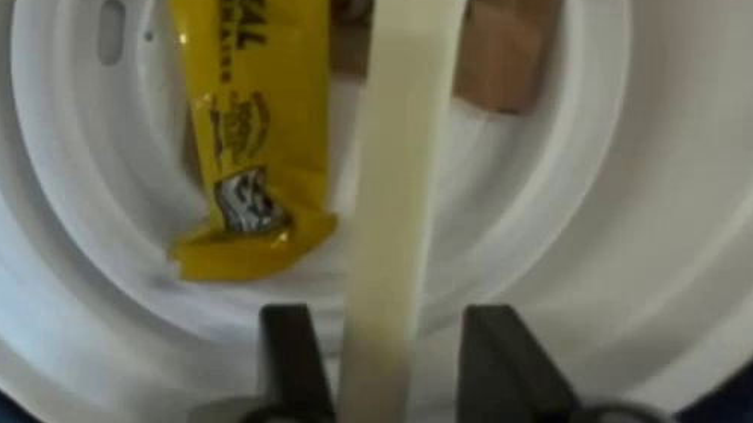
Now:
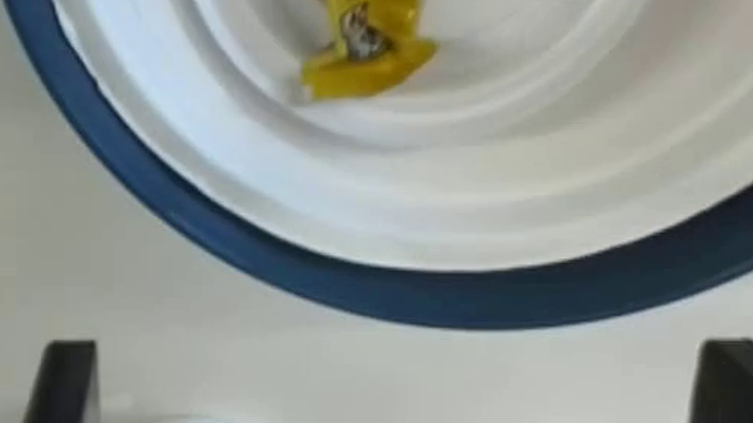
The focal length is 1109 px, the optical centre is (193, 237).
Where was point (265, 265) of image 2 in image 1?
out of view
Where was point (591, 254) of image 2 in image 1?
out of view
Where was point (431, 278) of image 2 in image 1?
out of view
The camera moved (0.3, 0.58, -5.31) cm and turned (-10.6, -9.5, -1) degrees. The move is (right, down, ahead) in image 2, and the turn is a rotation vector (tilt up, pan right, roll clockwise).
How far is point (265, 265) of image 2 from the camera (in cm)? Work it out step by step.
In image 1: out of view, so can't triangulate
Estimated depth: about 23.5 cm
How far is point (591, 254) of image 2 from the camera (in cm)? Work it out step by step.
In image 1: out of view, so can't triangulate
Estimated depth: about 22.3 cm
